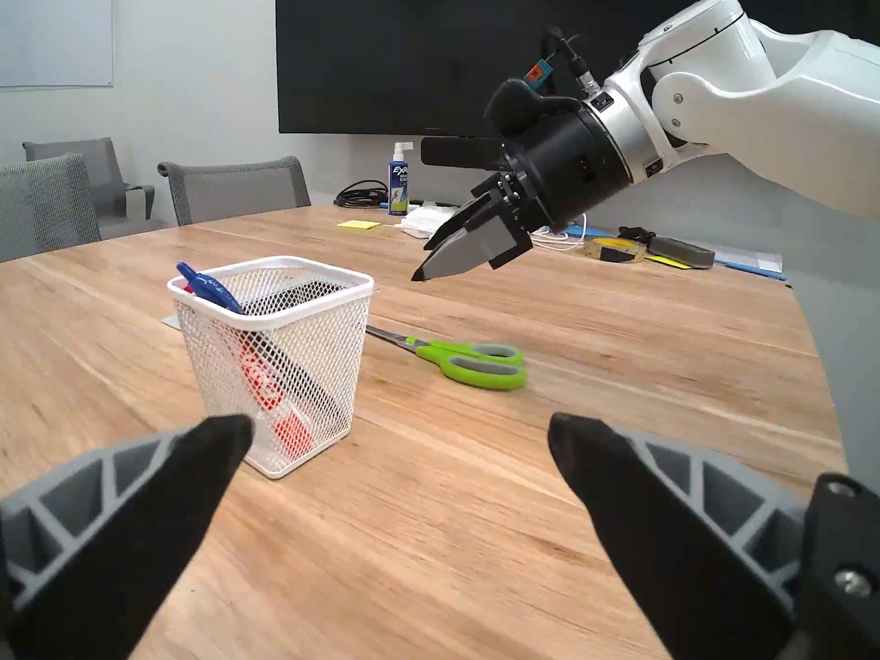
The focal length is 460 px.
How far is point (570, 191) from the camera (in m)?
0.322
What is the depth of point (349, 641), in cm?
17.8
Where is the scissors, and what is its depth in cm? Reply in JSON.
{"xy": [486, 365], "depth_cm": 39.2}
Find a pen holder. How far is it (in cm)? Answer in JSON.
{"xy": [278, 362], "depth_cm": 23.8}
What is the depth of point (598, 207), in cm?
114.4
